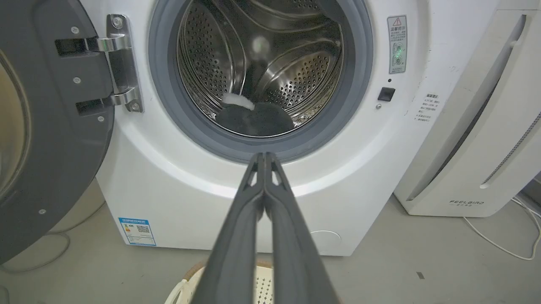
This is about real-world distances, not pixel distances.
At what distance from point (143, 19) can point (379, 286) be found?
77.0cm

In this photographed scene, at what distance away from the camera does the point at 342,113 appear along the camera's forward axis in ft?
1.163

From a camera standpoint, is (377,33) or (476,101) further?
(476,101)

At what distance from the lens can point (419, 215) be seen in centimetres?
77.0

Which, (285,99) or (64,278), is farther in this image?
(285,99)

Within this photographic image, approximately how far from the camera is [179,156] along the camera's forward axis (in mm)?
396

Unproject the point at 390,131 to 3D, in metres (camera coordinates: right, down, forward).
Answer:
(0.216, -0.029, 0.361)

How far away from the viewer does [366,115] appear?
358 mm

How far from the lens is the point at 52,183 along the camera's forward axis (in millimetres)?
270

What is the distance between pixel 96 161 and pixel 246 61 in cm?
50.2

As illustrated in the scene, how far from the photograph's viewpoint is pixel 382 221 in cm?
73.6

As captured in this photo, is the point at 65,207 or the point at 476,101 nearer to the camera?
the point at 65,207

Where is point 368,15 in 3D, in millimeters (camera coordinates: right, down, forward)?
(138, -182, 278)

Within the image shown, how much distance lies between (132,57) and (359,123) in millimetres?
377

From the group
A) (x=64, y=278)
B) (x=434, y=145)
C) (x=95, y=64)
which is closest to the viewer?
(x=95, y=64)

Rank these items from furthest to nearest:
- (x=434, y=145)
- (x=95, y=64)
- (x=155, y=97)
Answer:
(x=434, y=145) > (x=155, y=97) > (x=95, y=64)

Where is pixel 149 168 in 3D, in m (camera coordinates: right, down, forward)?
(-0.222, 0.039, 0.386)

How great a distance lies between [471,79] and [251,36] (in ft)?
2.086

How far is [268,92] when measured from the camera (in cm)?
72.0

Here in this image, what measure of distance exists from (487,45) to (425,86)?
409 mm

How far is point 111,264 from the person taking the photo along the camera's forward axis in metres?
0.507

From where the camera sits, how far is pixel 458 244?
68.0cm

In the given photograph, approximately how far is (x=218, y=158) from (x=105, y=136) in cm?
18.1
